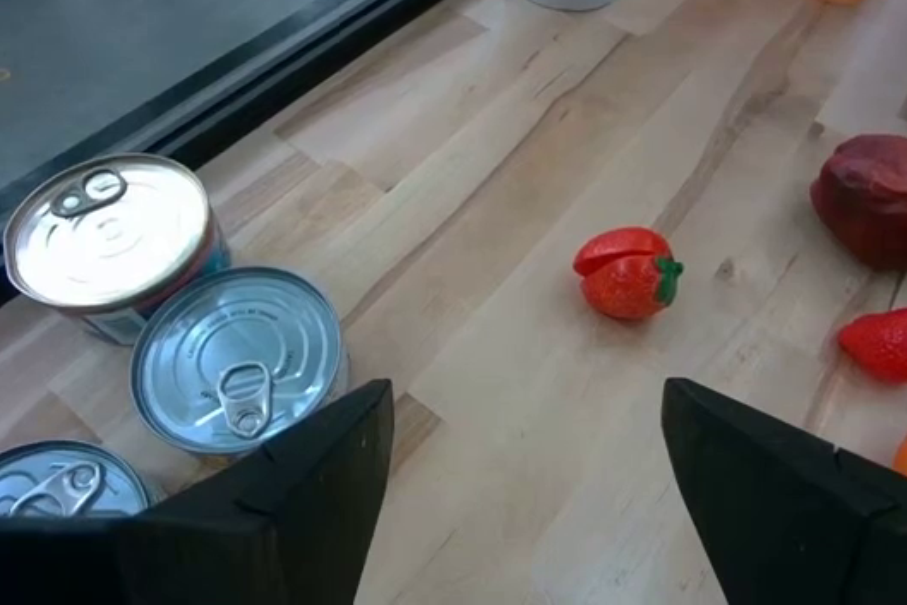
**Are the jaws nearer the small red tomato at <631, 271> or the small red fruit at <894, 341>?
(A) the small red fruit (B) the small red tomato**
(B) the small red tomato

